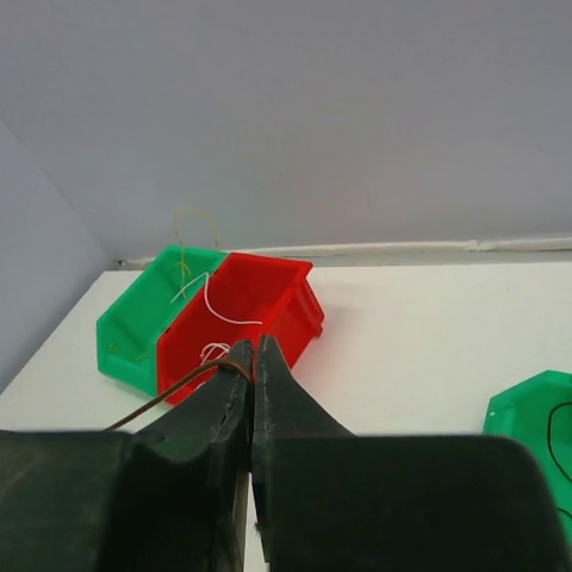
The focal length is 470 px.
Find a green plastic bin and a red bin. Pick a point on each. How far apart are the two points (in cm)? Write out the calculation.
Green plastic bin: pixel (132, 324), depth ≈ 59.4 cm
Red bin: pixel (252, 288), depth ≈ 56.2 cm
Offset across the image ≈ 15.9 cm
Depth offset = 59.4 − 56.2 = 3.2 cm
Distance = √(offset across the image² + depth offset²) = √(15.9² + 3.2²) = 16.2 cm
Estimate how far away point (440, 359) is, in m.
0.43
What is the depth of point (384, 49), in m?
0.42
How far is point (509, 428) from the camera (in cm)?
31.5
